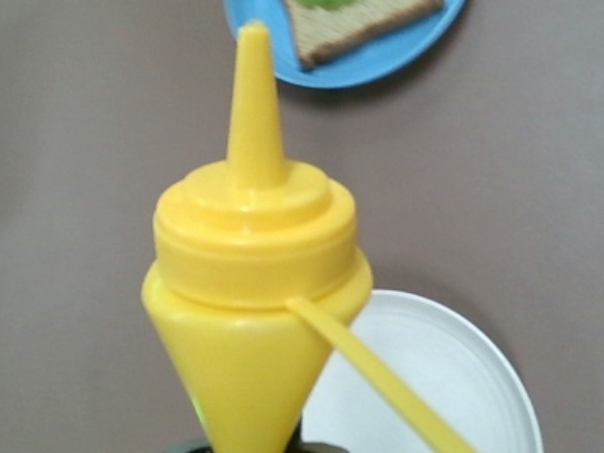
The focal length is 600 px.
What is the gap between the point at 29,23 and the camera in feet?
1.952

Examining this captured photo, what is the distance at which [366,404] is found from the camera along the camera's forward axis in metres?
0.403

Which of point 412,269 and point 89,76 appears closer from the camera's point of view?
point 412,269

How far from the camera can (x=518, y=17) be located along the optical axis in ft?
1.322

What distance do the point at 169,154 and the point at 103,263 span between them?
11.1 cm

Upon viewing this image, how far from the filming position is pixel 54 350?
0.523m

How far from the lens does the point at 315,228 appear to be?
3.92 inches

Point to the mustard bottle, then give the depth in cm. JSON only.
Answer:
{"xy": [252, 278], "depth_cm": 9.6}

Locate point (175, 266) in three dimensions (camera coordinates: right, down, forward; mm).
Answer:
(-21, 7, 100)

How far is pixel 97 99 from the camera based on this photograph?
545 mm

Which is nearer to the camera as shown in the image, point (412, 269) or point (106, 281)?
point (412, 269)

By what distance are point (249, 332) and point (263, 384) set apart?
1.1 centimetres

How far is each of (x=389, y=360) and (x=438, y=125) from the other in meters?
0.166

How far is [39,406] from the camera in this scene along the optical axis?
52.2 cm

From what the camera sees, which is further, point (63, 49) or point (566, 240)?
point (63, 49)

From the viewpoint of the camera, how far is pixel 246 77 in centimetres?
9.8

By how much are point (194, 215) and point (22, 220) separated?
1.708 ft

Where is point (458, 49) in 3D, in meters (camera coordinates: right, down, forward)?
(0.112, -0.126, 0.417)
